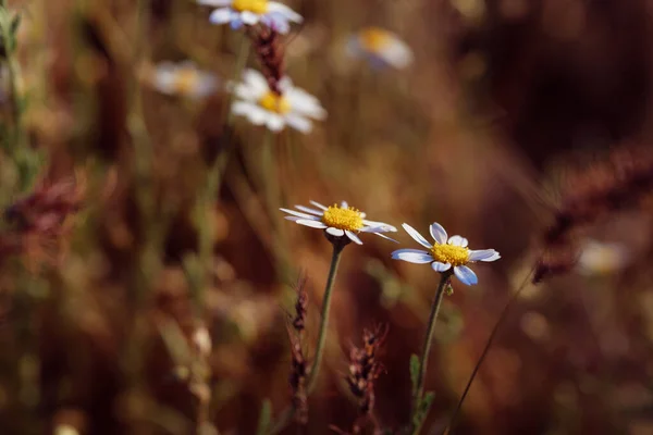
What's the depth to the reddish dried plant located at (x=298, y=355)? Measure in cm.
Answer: 24.2 cm
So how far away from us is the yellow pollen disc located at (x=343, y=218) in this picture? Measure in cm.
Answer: 24.8 cm
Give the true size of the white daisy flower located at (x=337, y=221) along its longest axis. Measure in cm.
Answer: 2.8 cm
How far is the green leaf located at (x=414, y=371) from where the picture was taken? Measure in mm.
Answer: 244 mm
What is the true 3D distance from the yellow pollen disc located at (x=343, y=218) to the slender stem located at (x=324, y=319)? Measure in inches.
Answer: 1.0 in
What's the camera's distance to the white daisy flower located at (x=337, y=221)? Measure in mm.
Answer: 247 mm
